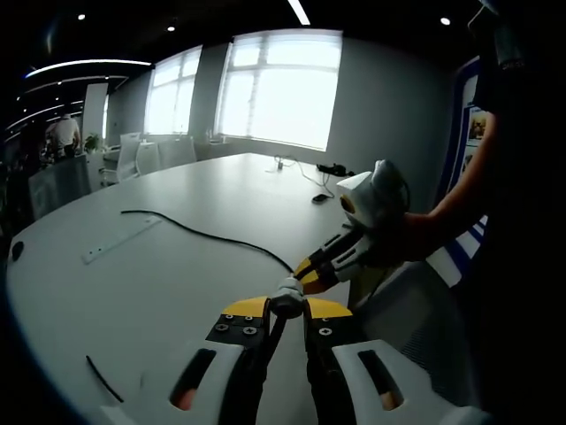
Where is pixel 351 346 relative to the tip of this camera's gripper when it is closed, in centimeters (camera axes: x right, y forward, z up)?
(2.3, -5.8, 0.6)

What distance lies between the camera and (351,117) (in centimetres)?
196.4

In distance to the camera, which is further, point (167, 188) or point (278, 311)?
point (167, 188)

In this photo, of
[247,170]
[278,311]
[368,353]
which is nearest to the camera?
[368,353]

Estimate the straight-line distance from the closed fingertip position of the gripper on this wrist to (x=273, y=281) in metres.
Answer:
0.277

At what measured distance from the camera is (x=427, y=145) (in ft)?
5.517

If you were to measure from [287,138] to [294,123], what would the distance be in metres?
0.235

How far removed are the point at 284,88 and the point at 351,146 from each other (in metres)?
1.266

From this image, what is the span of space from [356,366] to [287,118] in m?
2.715

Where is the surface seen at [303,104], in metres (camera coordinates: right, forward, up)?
(0.240, 2.227, 1.487)

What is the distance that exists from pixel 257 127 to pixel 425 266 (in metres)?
2.810

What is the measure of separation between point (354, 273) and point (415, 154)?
2.311 metres

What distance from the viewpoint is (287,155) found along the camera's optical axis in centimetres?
245.6

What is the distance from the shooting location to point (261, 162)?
1.622 metres

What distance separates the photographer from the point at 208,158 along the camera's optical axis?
2.512 m

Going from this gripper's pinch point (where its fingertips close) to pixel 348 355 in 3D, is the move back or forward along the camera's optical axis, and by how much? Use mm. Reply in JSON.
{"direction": "back", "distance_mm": 63}

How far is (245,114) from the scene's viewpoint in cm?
257.6

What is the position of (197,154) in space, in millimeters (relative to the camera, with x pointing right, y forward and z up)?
(-1274, 2386, 863)

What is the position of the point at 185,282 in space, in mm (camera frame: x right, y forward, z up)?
(-205, 324, -137)

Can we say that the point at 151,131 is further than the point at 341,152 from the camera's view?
Yes

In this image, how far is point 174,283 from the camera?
1.020ft

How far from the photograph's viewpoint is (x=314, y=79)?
6.667 ft

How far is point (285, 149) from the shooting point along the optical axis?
244.5 cm

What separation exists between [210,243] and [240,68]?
10.322 feet

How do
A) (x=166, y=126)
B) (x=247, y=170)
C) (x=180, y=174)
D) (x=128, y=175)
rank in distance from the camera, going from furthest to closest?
(x=166, y=126)
(x=128, y=175)
(x=247, y=170)
(x=180, y=174)

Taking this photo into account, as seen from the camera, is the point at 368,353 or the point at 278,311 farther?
the point at 278,311

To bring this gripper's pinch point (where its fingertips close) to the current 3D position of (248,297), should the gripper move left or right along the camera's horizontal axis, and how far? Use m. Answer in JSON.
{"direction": "left", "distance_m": 0.076}
